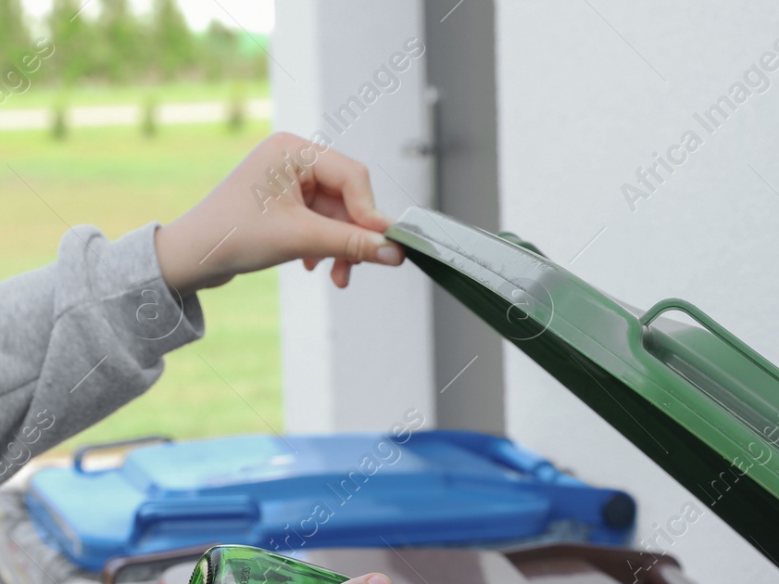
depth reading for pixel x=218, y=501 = 4.8 feet
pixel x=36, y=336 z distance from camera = 3.6 feet
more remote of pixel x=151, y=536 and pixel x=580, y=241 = Pixel x=580, y=241
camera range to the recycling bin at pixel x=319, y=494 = 4.9 feet
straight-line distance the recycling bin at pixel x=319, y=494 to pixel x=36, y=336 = 1.5 feet
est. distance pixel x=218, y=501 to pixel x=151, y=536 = 0.2 feet
